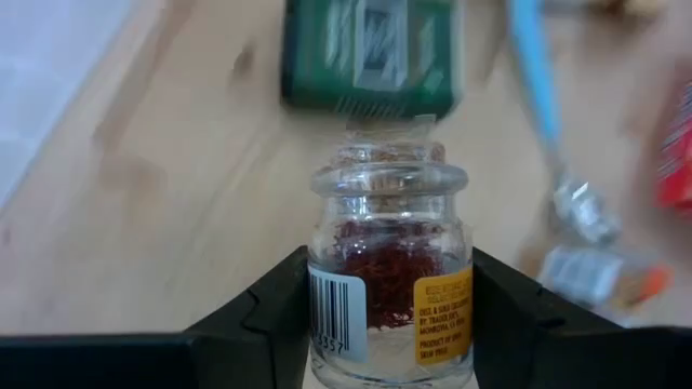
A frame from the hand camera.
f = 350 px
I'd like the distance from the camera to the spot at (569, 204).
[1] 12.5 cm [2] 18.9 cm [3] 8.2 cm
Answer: [2]
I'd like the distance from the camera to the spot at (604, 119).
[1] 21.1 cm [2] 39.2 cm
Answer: [1]
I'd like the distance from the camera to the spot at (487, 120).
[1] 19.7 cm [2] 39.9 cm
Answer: [1]
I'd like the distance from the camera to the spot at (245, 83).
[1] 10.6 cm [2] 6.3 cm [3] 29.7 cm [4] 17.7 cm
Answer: [4]
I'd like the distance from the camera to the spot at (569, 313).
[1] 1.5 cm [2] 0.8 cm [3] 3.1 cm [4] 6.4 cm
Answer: [4]
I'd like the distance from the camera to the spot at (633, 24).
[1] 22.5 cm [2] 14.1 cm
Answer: [1]
